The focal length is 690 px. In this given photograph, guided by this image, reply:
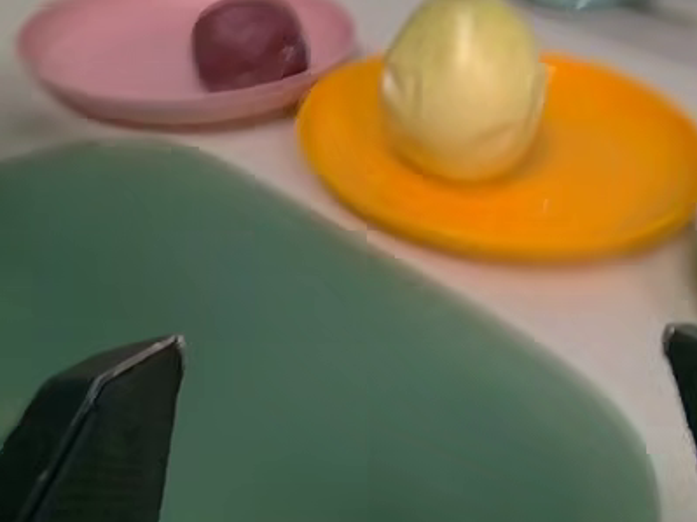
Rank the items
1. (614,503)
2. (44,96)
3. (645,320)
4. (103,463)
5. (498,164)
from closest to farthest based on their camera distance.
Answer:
(103,463) → (614,503) → (645,320) → (498,164) → (44,96)

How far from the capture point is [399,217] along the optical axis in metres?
0.290

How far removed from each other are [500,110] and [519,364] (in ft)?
0.371

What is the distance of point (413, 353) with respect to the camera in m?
0.239

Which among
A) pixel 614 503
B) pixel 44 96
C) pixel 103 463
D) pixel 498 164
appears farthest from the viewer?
pixel 44 96

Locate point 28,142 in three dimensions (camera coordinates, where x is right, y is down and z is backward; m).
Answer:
(-0.158, -0.059, -0.350)

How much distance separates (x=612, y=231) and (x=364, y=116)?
14.8 centimetres

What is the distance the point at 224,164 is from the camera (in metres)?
0.336

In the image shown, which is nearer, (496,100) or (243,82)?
(496,100)

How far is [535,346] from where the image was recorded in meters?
0.243

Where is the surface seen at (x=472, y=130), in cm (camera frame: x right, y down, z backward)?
(5.2, -5.5, -29.4)

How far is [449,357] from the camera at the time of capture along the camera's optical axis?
0.779 feet

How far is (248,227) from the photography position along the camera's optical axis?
0.296m

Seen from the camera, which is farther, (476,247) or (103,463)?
(476,247)

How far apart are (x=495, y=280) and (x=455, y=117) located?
0.230 ft

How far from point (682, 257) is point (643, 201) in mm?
33

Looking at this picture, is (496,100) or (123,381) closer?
(123,381)

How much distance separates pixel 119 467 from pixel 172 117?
30.7 cm

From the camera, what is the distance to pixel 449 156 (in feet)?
1.002

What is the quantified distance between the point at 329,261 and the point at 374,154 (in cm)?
9.1

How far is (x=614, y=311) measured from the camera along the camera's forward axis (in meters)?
0.261

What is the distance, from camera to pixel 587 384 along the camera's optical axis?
228 millimetres

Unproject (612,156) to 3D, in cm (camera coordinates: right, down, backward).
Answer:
(13.3, -5.2, -34.9)
